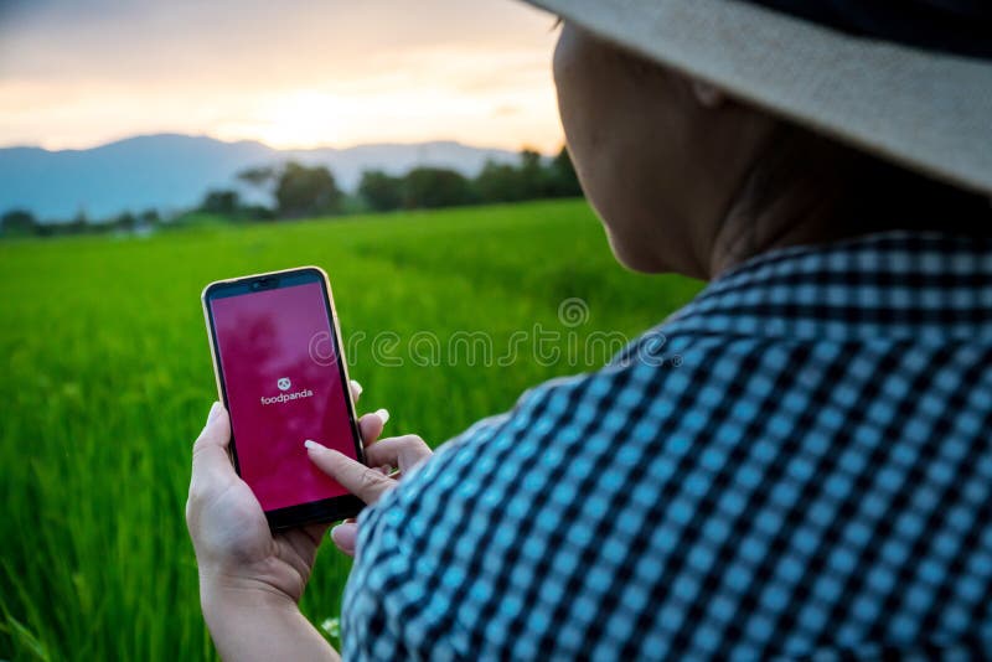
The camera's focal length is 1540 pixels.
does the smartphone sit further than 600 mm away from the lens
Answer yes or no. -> yes
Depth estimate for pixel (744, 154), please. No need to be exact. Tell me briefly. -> Pixel (744, 154) is at a depth of 624 mm.
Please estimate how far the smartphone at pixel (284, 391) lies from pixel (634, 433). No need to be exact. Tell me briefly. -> The distance separating the smartphone at pixel (284, 391) and pixel (634, 433) is roughly 359 mm.
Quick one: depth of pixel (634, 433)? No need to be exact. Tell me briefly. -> Along the camera's viewing axis, pixel (634, 433) is 571 mm out.
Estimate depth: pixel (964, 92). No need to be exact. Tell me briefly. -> From the viewpoint of this photo, pixel (964, 92) is 585 mm away.
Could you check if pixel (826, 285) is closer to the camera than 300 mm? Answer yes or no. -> no
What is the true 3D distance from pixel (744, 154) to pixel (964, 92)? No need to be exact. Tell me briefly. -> The real-world distance between pixel (744, 154) and pixel (964, 92) is approximately 89 mm.
